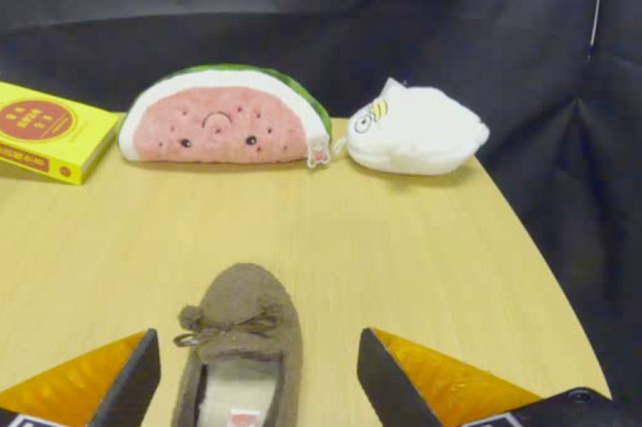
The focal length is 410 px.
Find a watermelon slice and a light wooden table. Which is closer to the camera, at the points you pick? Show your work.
Watermelon slice: pixel (225, 120), depth: about 53.9 cm
Light wooden table: pixel (410, 264), depth: about 38.5 cm
Depths: 38.5 < 53.9
Answer: light wooden table
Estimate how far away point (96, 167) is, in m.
0.59
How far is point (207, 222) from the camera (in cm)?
45.9
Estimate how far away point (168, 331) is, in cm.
31.1
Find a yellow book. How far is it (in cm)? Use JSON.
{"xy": [32, 129], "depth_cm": 54.4}
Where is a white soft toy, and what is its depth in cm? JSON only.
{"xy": [413, 132], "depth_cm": 50.0}
